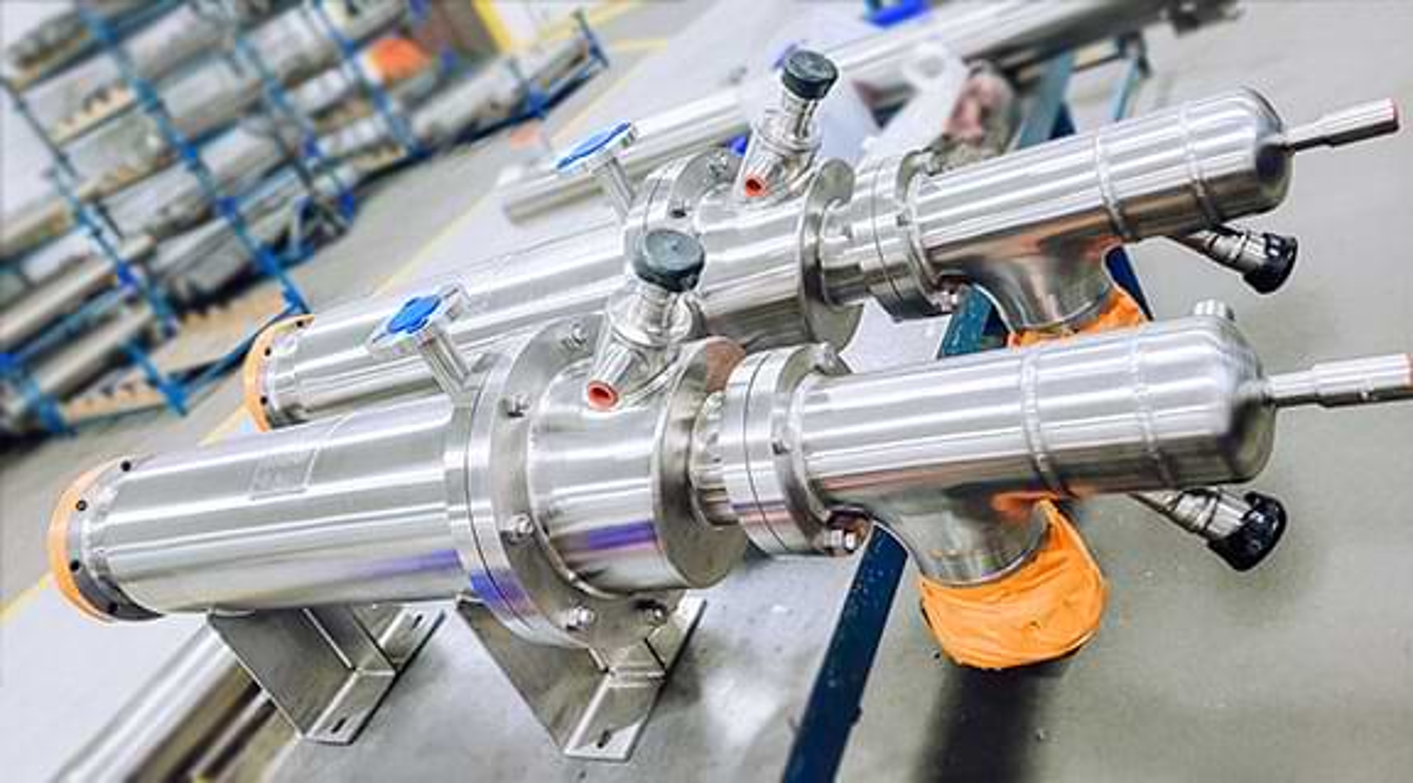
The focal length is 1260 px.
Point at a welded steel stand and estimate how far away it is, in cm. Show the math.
Location: (587, 681)
Opposite edges: (496, 663), (663, 686)
Size in pixels = sqrt((663 - 496)^2 + (686 - 663)^2) = 169 px
Real size ≈ 12.6 cm
Depth = focal length * real size / size in pixels = 1260 * 12.6 / 169 = 93.9 cm
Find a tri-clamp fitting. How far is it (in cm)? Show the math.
Location: (646, 317)
Opposite edges: (602, 408), (685, 234)
Size in pixels = sqrt((685 - 602)^2 + (408 - 234)^2) = 193 px
Real size ≈ 12.7 cm
Depth = focal length * real size / size in pixels = 1260 * 12.7 / 193 = 82.9 cm
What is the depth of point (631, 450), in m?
0.807
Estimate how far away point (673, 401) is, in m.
0.827
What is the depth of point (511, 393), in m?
0.834
